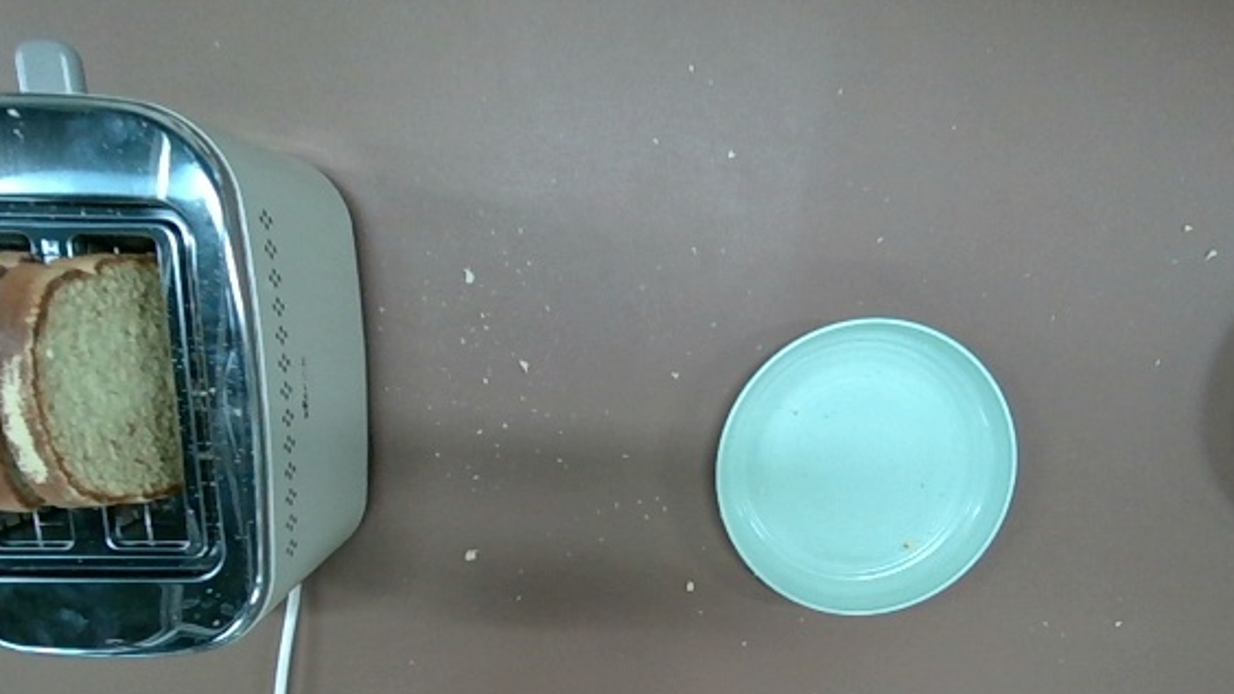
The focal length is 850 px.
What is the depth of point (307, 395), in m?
0.437
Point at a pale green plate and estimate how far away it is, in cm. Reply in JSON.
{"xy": [865, 449], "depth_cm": 57.0}
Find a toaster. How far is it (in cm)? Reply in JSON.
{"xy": [64, 171], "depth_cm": 34.7}
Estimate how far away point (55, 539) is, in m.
0.382
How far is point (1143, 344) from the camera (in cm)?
56.4
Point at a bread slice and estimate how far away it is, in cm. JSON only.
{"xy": [77, 325], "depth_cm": 33.9}
